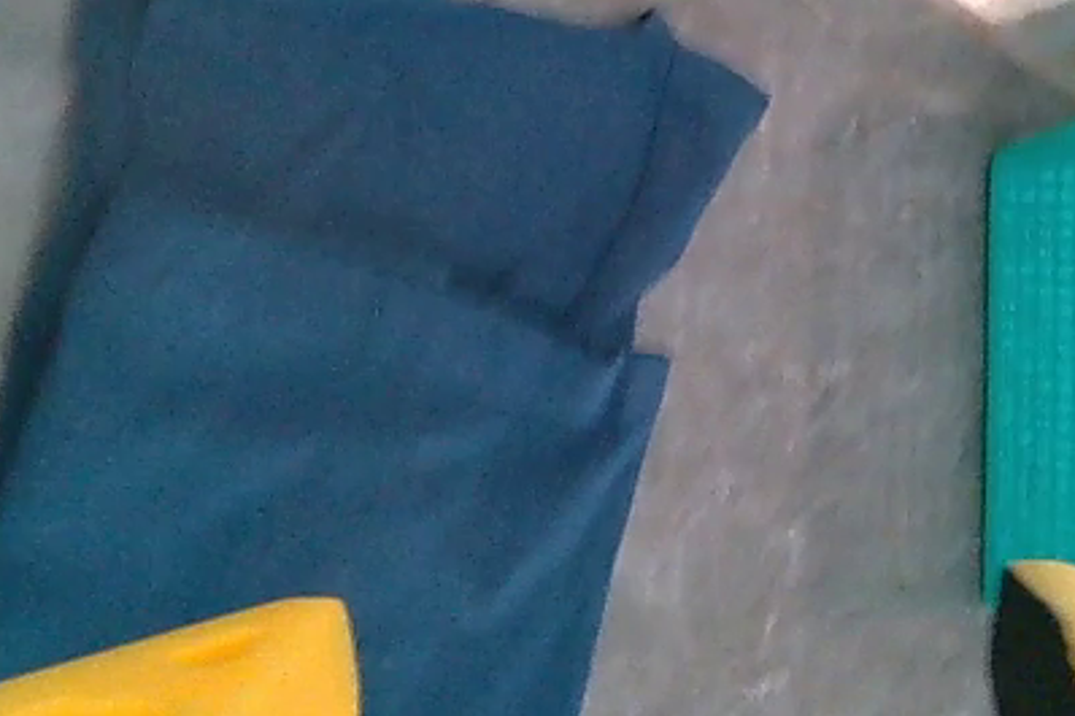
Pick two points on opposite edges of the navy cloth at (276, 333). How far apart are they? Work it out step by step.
Physical span ≈ 22.2 cm
Edges: (35, 264), (648, 440)
Span in the image = √((648 − 35)² + (440 − 264)²) = 638 px
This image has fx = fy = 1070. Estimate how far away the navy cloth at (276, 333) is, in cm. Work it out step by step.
Distance from the camera = focal length × physical span / span in the image = 1070 × 22.2 / 638 = 37.2 cm
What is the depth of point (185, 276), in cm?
29.7
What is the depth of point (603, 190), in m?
0.412
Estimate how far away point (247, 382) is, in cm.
31.3
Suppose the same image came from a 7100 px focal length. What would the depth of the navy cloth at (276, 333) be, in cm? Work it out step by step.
Distance from the camera = focal length × physical span / span in the image = 7100 × 22.2 / 638 = 247.1 cm
